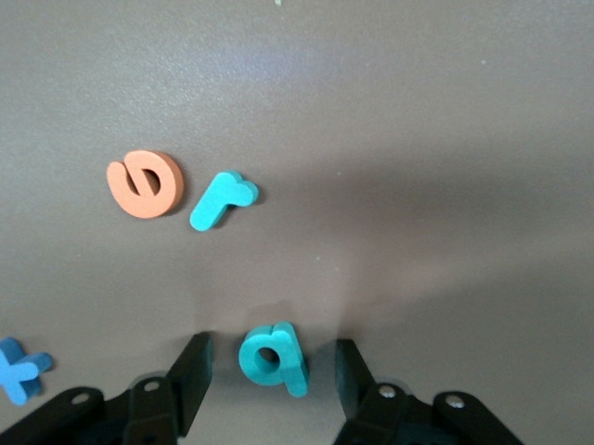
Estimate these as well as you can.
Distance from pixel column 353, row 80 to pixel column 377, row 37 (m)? 0.016 m
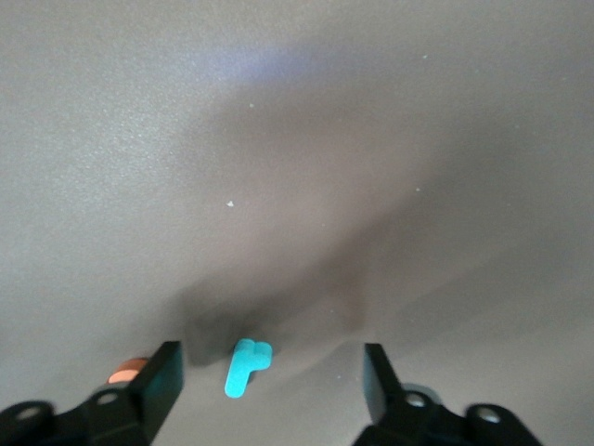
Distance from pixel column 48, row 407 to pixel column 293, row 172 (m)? 0.108 m
